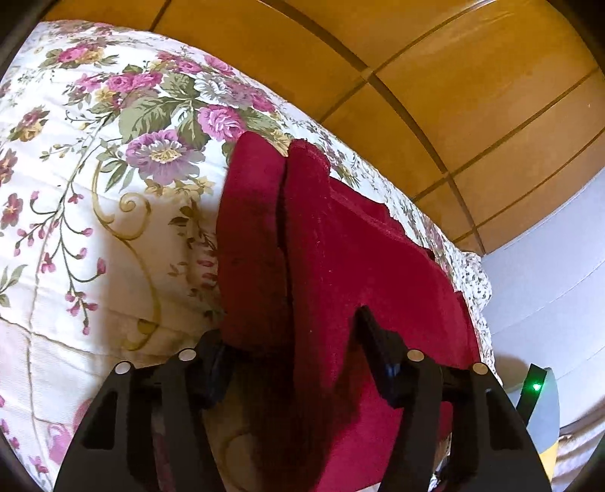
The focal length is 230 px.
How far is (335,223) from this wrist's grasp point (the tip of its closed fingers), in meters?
0.071

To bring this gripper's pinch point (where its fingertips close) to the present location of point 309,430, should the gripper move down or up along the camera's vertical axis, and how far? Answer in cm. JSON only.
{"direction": "down", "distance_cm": 4.5}

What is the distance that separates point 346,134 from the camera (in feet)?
1.471

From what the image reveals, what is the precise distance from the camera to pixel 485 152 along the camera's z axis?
0.459 meters

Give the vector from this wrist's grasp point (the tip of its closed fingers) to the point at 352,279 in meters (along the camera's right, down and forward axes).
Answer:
(0.031, -0.018, 0.013)

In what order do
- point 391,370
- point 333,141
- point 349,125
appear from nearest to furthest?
point 391,370
point 333,141
point 349,125

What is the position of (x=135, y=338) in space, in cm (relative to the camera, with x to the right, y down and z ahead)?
(-6.8, 3.5, 7.3)

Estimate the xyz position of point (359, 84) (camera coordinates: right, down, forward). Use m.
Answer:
(0.109, -0.319, 0.350)

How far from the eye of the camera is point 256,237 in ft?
0.366

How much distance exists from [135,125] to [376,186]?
33.7cm

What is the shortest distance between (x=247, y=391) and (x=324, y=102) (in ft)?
1.526

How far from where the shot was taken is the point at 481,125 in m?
0.392

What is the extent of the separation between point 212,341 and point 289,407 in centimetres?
5.1

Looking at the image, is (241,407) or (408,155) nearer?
(241,407)

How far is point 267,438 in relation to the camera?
83mm

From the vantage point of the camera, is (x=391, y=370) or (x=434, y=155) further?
(x=434, y=155)

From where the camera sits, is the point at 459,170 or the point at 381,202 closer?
the point at 381,202

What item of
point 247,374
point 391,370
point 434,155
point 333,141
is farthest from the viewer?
point 434,155

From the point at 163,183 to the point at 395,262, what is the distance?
0.188m

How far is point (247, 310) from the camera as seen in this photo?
9.3 centimetres

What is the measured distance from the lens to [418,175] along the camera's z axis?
21.60 inches

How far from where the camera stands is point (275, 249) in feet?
0.359

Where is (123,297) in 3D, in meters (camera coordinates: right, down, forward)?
(-0.076, 0.019, 0.077)

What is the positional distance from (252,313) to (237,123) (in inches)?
6.95

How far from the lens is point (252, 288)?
9.8 centimetres

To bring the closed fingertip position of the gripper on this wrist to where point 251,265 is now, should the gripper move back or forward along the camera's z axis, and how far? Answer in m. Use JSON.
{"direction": "back", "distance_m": 0.027}

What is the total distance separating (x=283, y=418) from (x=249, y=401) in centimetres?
1.9
